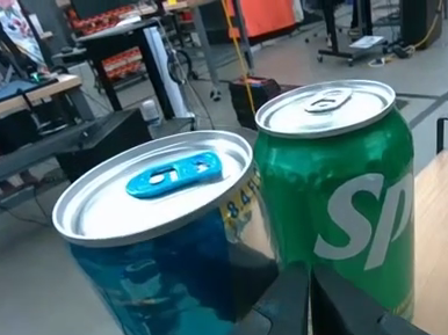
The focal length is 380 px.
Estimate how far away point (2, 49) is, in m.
2.424
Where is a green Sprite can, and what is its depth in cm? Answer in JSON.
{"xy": [333, 146], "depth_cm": 12.8}
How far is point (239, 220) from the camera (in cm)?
9.0
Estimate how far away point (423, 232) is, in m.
0.255
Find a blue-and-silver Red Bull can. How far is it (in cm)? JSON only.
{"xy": [158, 215], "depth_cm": 8.2}
